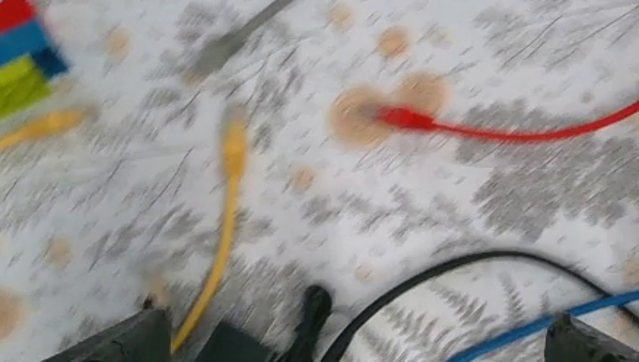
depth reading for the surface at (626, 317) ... 35.5cm
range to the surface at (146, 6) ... 40.8cm
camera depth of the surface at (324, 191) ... 37.6cm
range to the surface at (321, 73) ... 39.6cm
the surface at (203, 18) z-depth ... 40.6cm
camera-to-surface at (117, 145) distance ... 38.3cm
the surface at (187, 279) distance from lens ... 36.1cm
